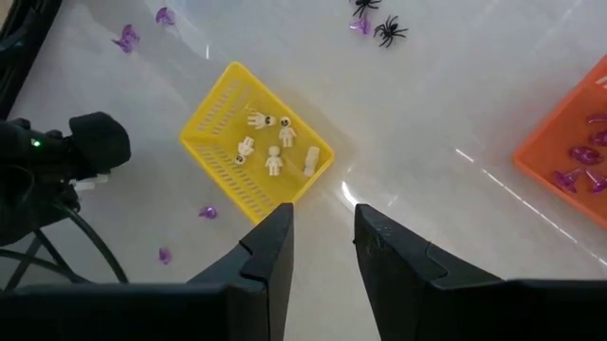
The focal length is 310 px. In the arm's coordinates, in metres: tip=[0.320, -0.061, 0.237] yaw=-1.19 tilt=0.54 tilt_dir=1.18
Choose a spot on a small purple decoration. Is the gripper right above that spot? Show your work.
Small purple decoration: at (565, 179)
Going straight down, the gripper lands at: (398, 187)
Offset right in the image ≈ 0.145 m
Offset up in the image ≈ 0.010 m
Image right, in the arm's axes = (cos(yaw), sin(yaw)) = (cos(-1.19), sin(-1.19)) = (0.372, -0.928)
Image up, in the arm's axes = (-sin(yaw), cos(yaw)) = (0.928, 0.372)
Move = offset right × image right + offset up × image up = 0.145 × (0.372, -0.928) + 0.010 × (0.928, 0.372) = (0.063, -0.131) m
Goal = tip + move = (0.320, -0.061) + (0.063, -0.131) = (0.383, -0.192) m
Distance to move = √(0.063² + (-0.131)²) = 0.145 m
Lined up (within 0.02 m)? 0.145 ≥ 0.02, so no
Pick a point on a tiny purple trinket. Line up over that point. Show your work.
Tiny purple trinket: at (165, 257)
Going straight down, the gripper lands at: (398, 187)
Offset right in the image ≈ -0.311 m
Offset up in the image ≈ -0.105 m
Image right, in the arm's axes = (cos(yaw), sin(yaw)) = (cos(-1.19), sin(-1.19)) = (0.372, -0.928)
Image up, in the arm's axes = (-sin(yaw), cos(yaw)) = (0.928, 0.372)
Move = offset right × image right + offset up × image up = -0.311 × (0.372, -0.928) + (-0.105) × (0.928, 0.372) = (-0.213, 0.250) m
Goal = tip + move = (0.320, -0.061) + (-0.213, 0.250) = (0.107, 0.189) m
Distance to move = √((-0.213)² + 0.250²) = 0.328 m
Lined up to begin with (within 0.02 m)? 0.328 ≥ 0.02, so no
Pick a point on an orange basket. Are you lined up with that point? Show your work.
Orange basket: at (563, 132)
Going straight down, the gripper lands at: (398, 187)
Offset right in the image ≈ 0.144 m
Offset up in the image ≈ 0.052 m
Image right, in the arm's axes = (cos(yaw), sin(yaw)) = (cos(-1.19), sin(-1.19)) = (0.372, -0.928)
Image up, in the arm's axes = (-sin(yaw), cos(yaw)) = (0.928, 0.372)
Move = offset right × image right + offset up × image up = 0.144 × (0.372, -0.928) + 0.052 × (0.928, 0.372) = (0.102, -0.114) m
Goal = tip + move = (0.320, -0.061) + (0.102, -0.114) = (0.422, -0.175) m
Distance to move = √(0.102² + (-0.114)²) = 0.153 m
Lined up (within 0.02 m)? 0.153 ≥ 0.02, so no
